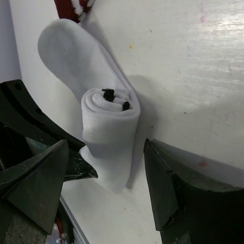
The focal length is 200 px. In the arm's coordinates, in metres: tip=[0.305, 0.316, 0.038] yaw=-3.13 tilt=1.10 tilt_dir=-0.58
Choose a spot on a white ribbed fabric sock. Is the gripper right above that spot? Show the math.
White ribbed fabric sock: at (109, 122)
Spot straight below the gripper: (109, 145)
Error right in the picture ≈ 0.008 m
Error up in the picture ≈ 0.022 m
Picture right, in the arm's axes = (cos(yaw), sin(yaw)) = (cos(-3.13), sin(-3.13)) = (-1.000, -0.012)
Picture up, in the arm's axes = (-sin(yaw), cos(yaw)) = (0.012, -1.000)
Move = error right · picture right + error up · picture up = 0.008 · (-1.000, -0.012) + 0.022 · (0.012, -1.000) = (-0.008, -0.022) m
Goal = tip + move = (0.305, 0.316) + (-0.008, -0.022) = (0.297, 0.294) m
Length of the move = √((-0.008)² + (-0.022)²) = 0.023 m
Lined up (within 0.02 m)? 0.023 ≥ 0.02, so no
